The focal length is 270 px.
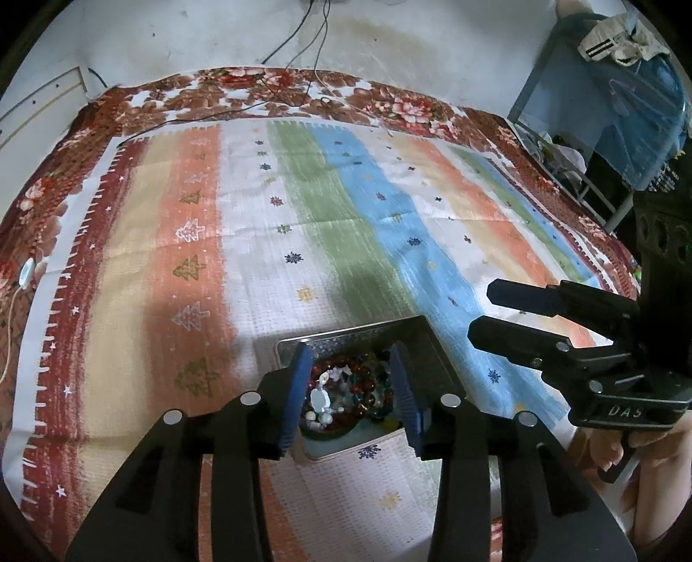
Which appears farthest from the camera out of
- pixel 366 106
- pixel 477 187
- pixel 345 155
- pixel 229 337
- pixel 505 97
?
pixel 505 97

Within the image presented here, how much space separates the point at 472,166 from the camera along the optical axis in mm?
768

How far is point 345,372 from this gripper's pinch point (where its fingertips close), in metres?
0.113

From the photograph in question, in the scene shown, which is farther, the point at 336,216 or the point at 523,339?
the point at 336,216

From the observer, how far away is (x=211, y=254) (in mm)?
297

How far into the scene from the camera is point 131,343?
0.199 meters

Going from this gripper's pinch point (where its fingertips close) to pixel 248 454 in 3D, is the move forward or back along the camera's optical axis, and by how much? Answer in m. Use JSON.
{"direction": "back", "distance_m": 0.076}

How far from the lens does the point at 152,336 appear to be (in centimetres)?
21.3

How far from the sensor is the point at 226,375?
216 mm

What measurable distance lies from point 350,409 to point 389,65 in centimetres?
123.2

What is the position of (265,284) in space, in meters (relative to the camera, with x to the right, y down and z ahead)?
(-0.097, -0.002, 0.295)

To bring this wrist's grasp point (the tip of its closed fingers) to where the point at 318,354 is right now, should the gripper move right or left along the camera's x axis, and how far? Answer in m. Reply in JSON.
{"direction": "left", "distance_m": 0.029}

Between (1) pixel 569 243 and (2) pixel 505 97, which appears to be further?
(2) pixel 505 97

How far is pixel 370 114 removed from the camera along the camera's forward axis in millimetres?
785

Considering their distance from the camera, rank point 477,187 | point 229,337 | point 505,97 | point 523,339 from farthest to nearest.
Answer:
point 505,97 → point 477,187 → point 229,337 → point 523,339

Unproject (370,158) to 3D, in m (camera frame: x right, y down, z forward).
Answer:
(0.048, -0.296, 0.564)

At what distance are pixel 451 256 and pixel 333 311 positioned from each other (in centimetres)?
23.3

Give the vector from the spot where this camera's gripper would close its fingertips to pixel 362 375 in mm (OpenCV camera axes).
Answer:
(12, 48, 106)

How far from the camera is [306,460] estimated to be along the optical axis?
0.192 m

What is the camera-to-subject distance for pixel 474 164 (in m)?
0.793

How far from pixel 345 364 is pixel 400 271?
172mm

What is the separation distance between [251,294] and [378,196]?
0.984 feet

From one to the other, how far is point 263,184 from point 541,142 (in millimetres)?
1630

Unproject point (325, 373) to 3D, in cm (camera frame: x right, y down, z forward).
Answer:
(-2.3, 7.9, 23.0)

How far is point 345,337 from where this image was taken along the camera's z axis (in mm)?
228

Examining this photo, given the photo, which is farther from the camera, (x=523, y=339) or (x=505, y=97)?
(x=505, y=97)

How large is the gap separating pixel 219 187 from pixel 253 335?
269 mm
